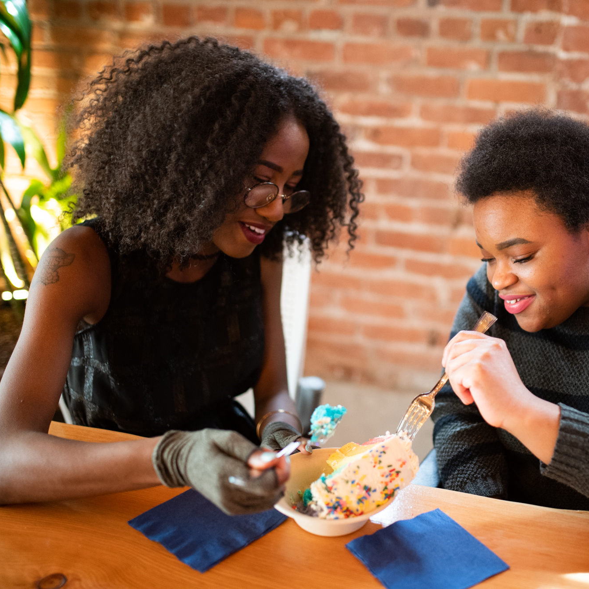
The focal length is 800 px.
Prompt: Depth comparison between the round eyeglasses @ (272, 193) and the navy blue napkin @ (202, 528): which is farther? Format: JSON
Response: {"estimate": "round eyeglasses"}

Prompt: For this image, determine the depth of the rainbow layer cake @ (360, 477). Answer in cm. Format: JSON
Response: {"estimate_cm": 83.6}

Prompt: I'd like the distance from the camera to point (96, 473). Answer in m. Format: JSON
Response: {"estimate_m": 0.840}

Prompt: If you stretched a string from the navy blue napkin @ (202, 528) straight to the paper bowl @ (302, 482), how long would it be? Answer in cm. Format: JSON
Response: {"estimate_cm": 11.8}

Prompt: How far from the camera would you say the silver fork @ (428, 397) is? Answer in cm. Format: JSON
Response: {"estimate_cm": 103.1}

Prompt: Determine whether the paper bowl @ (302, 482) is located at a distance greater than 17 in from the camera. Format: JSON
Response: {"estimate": true}

